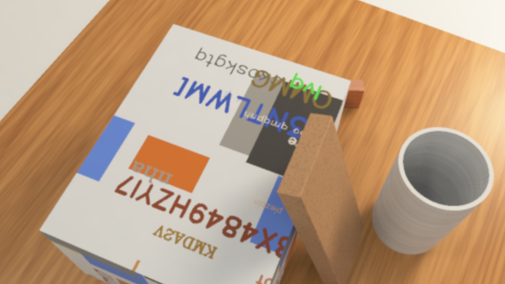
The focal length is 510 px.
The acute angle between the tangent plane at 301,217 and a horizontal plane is 90°.
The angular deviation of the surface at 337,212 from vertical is 19°.
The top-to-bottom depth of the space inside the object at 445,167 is 6.6 centimeters.
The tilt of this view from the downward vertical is 30°.
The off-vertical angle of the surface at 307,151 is 71°.
